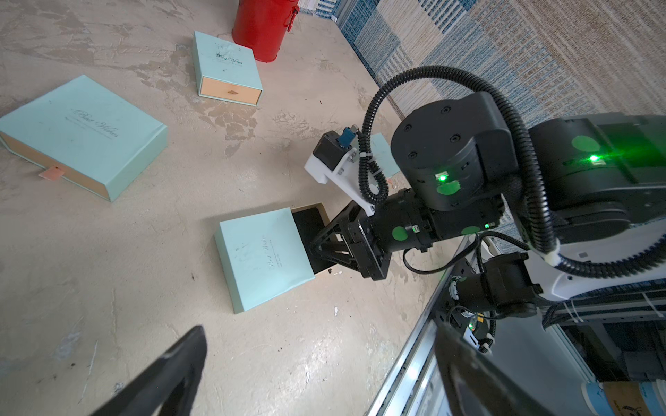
1. How much does the wrist need to advance for the fingertips to be even with the box seen at (79, 130)?
0.155 meters
2. Tell me whether the box seen at (79, 130) is left or right of the end effector.
left
3. vertical offset, wrist-cam image, gripper line to the box seen at (79, 130)
0.046 meters up
